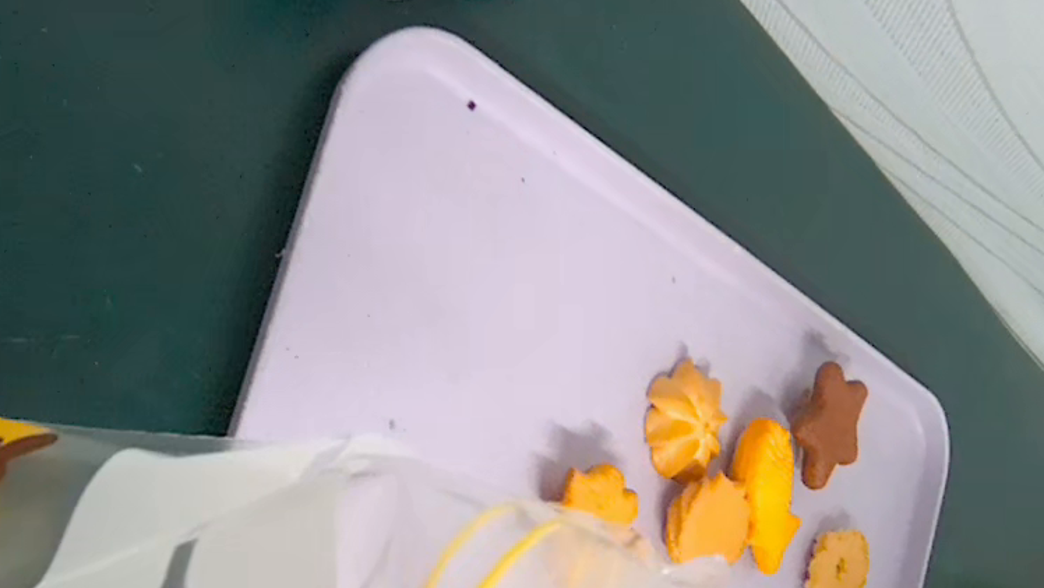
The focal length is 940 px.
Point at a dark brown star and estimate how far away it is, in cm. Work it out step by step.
Pixel: (828, 425)
Edge pixels: (817, 488), (837, 364)
Span in pixels = √((837 − 817)² + (488 − 364)²) = 126 px
Actual span ≈ 5.1 cm
Depth = focal length × actual span / span in pixels = 940 × 5.1 / 126 = 38.0 cm
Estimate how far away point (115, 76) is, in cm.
23.6
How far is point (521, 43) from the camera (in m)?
0.313
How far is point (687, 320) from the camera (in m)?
0.368
